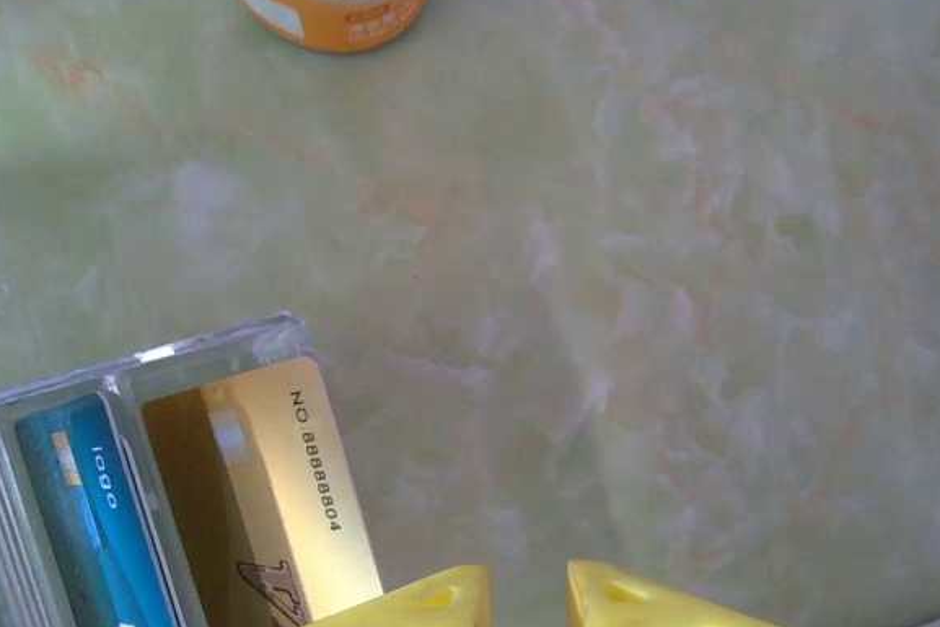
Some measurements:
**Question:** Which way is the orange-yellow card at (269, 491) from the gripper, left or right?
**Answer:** I'm going with left.

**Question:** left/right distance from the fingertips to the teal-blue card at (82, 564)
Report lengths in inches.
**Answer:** For the teal-blue card at (82, 564): 3.5 inches to the left.

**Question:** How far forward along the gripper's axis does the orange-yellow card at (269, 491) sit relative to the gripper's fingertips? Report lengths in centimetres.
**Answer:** I'd say 2.2 centimetres.

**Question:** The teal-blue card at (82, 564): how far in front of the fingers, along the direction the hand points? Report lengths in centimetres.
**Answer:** I'd say 2.7 centimetres.

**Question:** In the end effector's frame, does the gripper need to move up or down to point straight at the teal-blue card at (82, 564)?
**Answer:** To aim directly at the teal-blue card at (82, 564), the end effector must shift, in its own frame, down.

